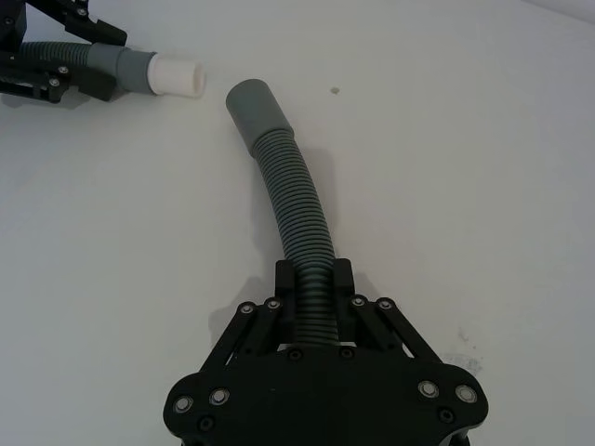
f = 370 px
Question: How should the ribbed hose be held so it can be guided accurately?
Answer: Grip it close to its smooth end, firmly enough to stop it bending but without crushing it.

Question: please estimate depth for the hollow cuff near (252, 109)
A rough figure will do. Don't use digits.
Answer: one hundred ninety-one millimetres

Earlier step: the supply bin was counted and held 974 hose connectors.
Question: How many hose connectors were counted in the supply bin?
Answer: 974 connectors

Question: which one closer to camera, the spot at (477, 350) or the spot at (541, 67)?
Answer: the spot at (477, 350)

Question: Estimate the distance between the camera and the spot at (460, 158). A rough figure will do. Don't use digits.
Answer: two hundred seven millimetres

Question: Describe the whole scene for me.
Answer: Two black mechanical grippers are working over a plain, pale surface with a few faint marks. The nearer one grips a flexible grey hose with a smooth end, and the other, in the top left corner, holds a grey hose with a white tip.

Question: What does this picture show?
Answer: A black gripper holds a ribbed grey hose over a pale surface, with another gripper holding a similar piece with a white end at the upper left.

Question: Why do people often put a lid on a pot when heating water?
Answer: A lid keeps heat and steam in, so the water boils sooner.

